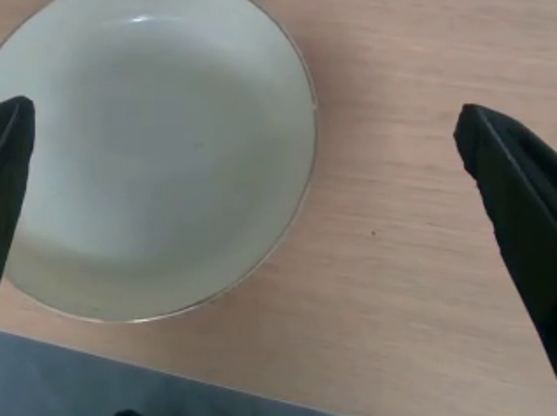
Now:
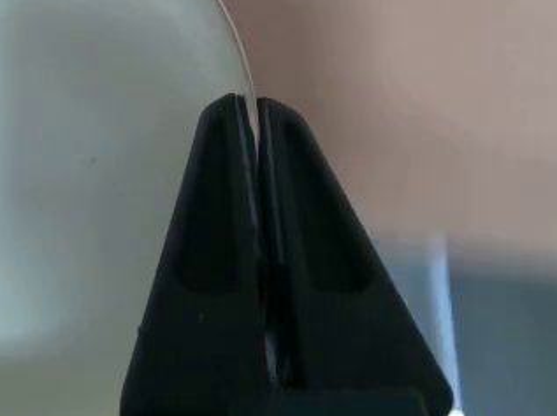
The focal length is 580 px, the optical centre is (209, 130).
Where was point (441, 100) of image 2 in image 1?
[445, 305]
